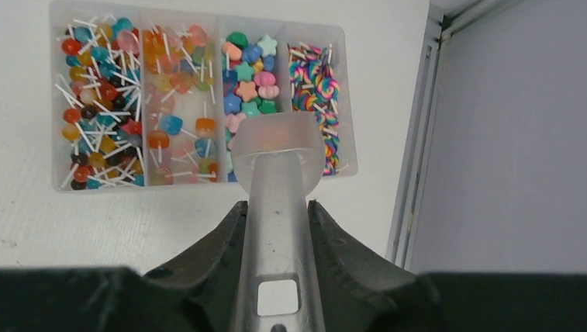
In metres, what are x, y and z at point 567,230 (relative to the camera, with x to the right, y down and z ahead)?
(0.245, 0.058, 0.305)

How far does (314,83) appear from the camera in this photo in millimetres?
395

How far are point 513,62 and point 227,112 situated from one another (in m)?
0.339

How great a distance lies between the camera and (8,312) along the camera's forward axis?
30 mm

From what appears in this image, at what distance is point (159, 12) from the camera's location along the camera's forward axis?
1.035 feet

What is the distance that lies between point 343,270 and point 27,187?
0.357 m

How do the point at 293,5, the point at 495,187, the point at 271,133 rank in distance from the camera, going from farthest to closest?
the point at 293,5, the point at 495,187, the point at 271,133

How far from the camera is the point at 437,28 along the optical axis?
1.688 feet

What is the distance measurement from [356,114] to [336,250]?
1.226ft

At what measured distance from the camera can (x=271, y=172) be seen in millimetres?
141

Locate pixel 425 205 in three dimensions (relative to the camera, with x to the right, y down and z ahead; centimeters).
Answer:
(18.3, 5.6, 47.1)

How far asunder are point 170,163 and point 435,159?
13.86 inches

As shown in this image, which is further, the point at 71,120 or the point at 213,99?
the point at 213,99

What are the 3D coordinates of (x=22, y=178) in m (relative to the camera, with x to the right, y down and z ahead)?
(-0.261, 0.011, 0.311)

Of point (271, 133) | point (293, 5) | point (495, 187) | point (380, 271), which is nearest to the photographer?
point (380, 271)

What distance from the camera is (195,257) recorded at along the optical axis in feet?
0.274

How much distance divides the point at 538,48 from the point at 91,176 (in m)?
0.486

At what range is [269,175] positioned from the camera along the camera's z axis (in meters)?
0.139

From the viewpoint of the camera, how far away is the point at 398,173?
461 millimetres

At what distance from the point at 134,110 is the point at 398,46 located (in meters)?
0.359

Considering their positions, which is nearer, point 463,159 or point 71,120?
point 71,120

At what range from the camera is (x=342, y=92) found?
39.2 cm

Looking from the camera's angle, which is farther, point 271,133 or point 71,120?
point 71,120
